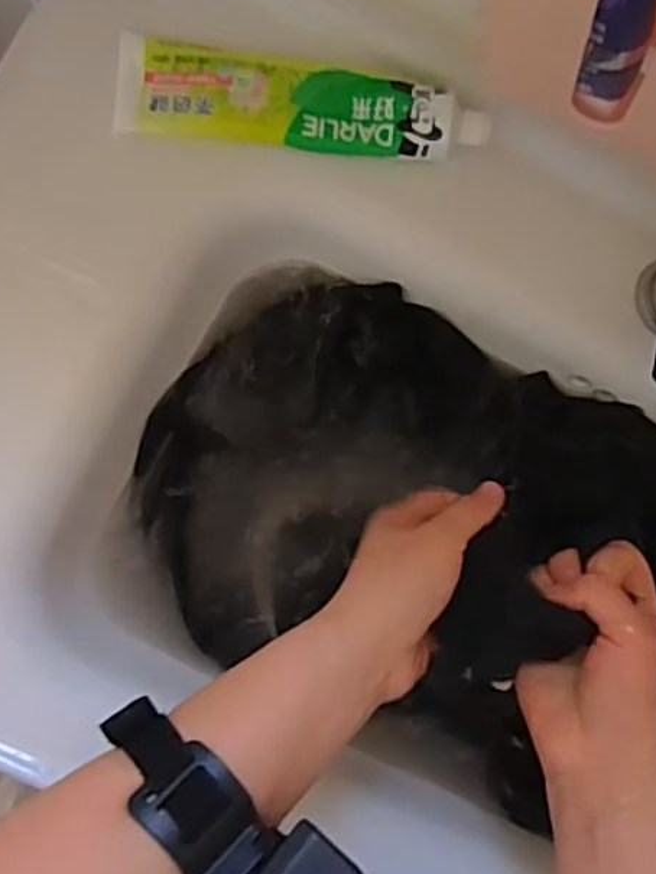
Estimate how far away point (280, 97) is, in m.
0.444
